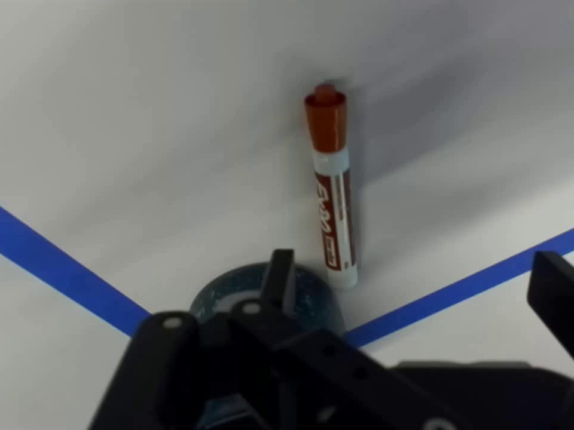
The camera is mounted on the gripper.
Tell me the distance between the camera and the teal-green cup. (in mm)
255 millimeters

Locate a marker with one point.
333,197

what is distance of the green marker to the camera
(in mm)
I can't answer that: there isn't a green marker in the photo.

the depth at point 24,381? (in mm)
309 millimeters

